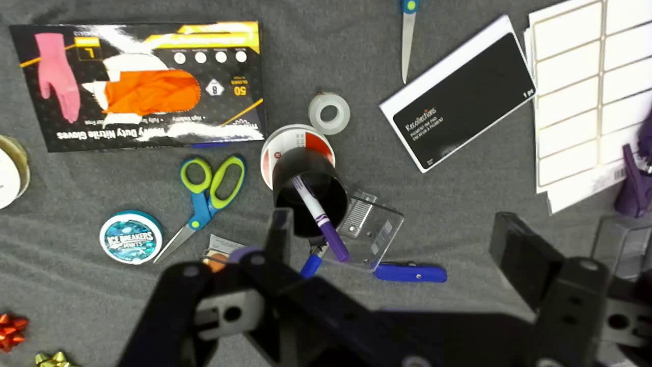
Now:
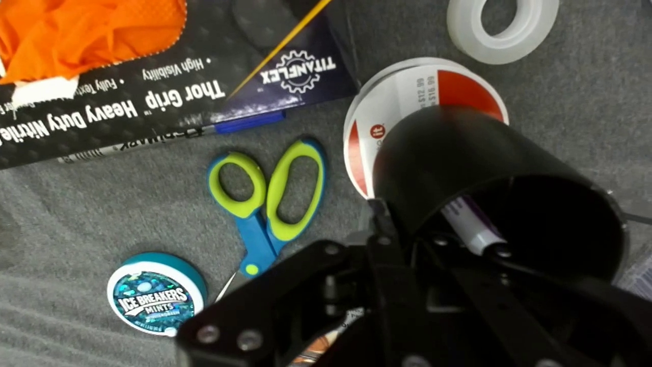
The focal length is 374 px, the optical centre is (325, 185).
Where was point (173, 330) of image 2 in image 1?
[138, 260]
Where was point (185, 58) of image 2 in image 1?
[193, 115]
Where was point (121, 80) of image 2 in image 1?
[161, 119]
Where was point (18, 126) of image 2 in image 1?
[99, 131]
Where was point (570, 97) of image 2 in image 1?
[359, 152]
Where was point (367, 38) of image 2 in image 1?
[272, 113]
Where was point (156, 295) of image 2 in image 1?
[133, 236]
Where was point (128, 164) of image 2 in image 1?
[133, 157]
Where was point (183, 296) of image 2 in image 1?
[150, 237]
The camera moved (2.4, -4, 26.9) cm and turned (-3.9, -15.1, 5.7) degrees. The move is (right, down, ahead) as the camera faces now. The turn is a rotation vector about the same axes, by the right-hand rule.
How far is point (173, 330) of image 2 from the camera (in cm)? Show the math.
In image 1: (138, 260)
Lens distortion: small
Without the rotation = (138, 260) rotated by (3.9, 15.1, -5.7) degrees = (257, 240)
Parallax in y = 240 - 330 = -90 px
Pixels from centre = 240 - 185 = 55 px
Depth = (focal length × move down - pixels from centre × move ahead) / parallax = (374 × (-4) - 55 × 26.9) / (-90) = (-1496 - 1479.5) / (-90) = -2975.5 / (-90) = 33.1 cm
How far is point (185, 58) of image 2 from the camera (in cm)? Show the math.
In image 1: (193, 115)
Lens distortion: small
Without the rotation = (193, 115) rotated by (3.9, 15.1, -5.7) degrees = (288, 101)
Parallax in x = 288 - 185 = 103 px
Pixels from centre = 288 - 325 = -37 px
Depth = (focal length × move right - pixels from centre × move ahead) / parallax = (374 × 2.4 - (-37) × 26.9) / 103 = (897.6 - (-995.3)) / 103 = 1892.9 / 103 = 18.4 cm
